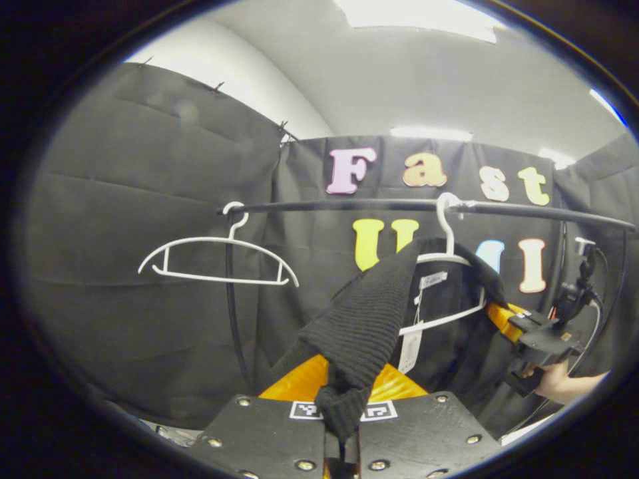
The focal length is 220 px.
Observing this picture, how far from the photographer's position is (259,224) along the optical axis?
1227mm

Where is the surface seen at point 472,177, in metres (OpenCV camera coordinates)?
(0.831, -0.396, 0.897)

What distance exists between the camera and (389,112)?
2.20 meters

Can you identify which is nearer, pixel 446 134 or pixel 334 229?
pixel 334 229

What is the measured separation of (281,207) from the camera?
402 mm

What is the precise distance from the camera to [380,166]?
1125mm

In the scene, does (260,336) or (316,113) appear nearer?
(260,336)

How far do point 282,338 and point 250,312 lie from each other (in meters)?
0.25

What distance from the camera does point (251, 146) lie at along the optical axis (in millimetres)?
1172

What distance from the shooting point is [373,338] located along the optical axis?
0.09 metres

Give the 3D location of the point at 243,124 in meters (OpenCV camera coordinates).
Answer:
(-0.501, -0.815, 1.099)

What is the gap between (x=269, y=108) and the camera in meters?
1.53

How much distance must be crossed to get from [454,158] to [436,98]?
5.312ft

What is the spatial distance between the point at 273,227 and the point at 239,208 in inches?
30.74

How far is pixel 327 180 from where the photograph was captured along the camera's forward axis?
1232 mm

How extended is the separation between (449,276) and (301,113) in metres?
2.47

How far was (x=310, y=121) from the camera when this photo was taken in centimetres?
220.0

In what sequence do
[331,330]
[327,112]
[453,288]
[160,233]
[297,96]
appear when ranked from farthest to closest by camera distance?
[327,112]
[297,96]
[160,233]
[453,288]
[331,330]

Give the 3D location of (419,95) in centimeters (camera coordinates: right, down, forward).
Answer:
(110.1, -192.4, 171.6)

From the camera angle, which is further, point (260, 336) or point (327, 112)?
point (327, 112)

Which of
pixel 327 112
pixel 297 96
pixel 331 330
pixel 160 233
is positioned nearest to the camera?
pixel 331 330

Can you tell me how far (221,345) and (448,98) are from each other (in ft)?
10.66

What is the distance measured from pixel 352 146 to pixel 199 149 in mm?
901
